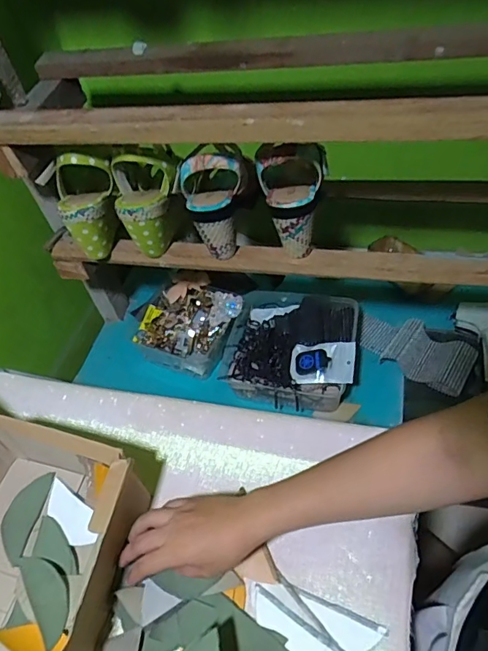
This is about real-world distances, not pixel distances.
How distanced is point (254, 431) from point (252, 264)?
217mm

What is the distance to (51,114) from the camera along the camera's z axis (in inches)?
21.69

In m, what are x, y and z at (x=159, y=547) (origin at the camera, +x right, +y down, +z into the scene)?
(-0.081, 0.212, 0.460)

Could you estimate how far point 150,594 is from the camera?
486 millimetres

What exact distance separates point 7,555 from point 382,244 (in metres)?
0.760

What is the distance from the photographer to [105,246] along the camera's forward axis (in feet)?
2.192

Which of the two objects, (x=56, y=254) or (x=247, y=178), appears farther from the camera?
(x=56, y=254)

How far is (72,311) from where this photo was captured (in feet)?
2.836

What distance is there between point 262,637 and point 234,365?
0.384 m

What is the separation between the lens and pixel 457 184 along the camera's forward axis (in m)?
0.694

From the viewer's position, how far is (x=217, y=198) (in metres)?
0.597

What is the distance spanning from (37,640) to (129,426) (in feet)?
0.779

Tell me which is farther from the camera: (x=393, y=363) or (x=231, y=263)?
(x=393, y=363)

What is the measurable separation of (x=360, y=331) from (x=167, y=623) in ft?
1.762

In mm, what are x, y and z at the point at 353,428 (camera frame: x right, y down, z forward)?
(133, 125, 584)

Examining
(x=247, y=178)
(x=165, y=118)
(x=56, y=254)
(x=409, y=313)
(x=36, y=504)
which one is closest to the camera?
(x=165, y=118)

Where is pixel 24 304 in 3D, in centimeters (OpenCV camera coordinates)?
(-34.4, -3.2, 75.6)

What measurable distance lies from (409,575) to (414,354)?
351mm

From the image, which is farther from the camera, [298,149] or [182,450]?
[182,450]

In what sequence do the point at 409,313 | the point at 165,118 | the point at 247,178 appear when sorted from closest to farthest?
the point at 165,118, the point at 247,178, the point at 409,313

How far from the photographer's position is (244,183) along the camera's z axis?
0.647 meters

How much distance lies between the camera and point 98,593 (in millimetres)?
472

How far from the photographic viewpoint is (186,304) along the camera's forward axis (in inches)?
33.43
